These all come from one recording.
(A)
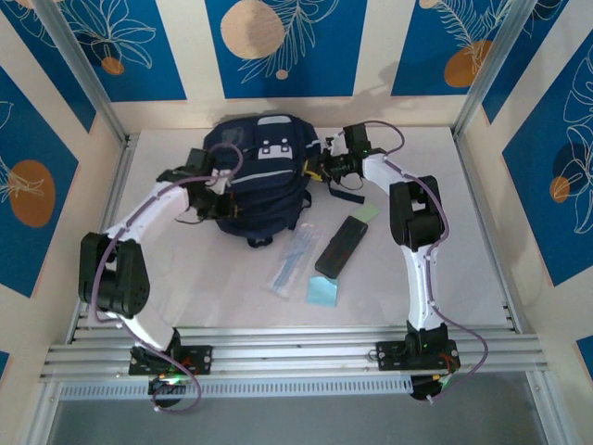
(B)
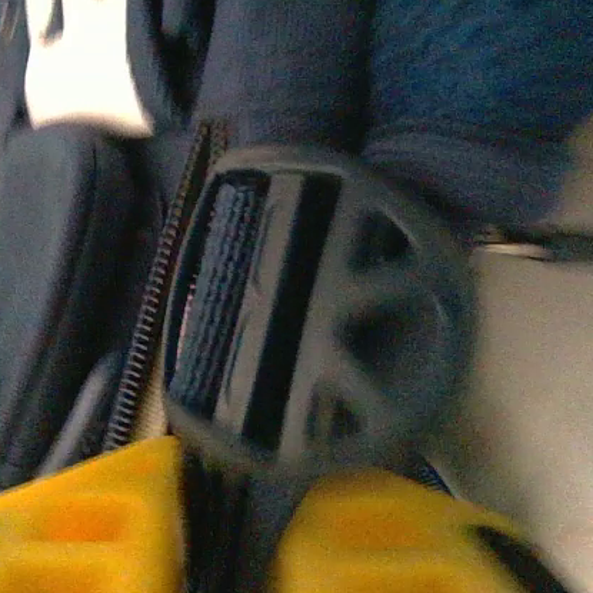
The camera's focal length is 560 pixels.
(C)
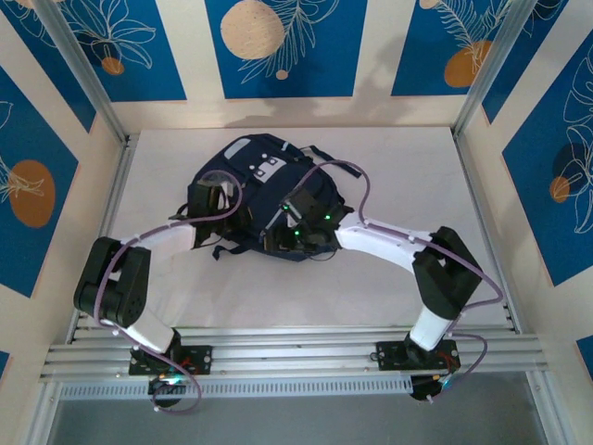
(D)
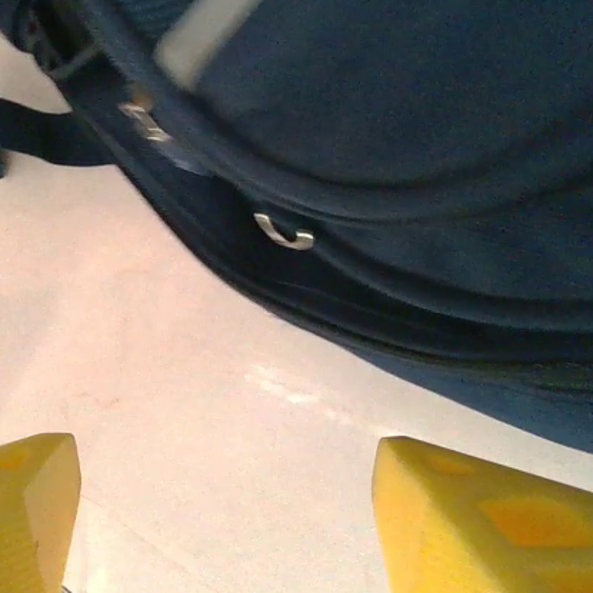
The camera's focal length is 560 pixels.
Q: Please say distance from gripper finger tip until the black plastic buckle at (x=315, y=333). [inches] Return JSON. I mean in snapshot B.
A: {"result_in": 1.3}
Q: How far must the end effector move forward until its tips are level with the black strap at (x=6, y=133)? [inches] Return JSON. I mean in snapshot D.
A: {"result_in": 6.1}
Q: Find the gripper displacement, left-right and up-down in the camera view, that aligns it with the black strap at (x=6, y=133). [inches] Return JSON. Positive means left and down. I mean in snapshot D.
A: {"left_in": 3.5, "down_in": -0.7}
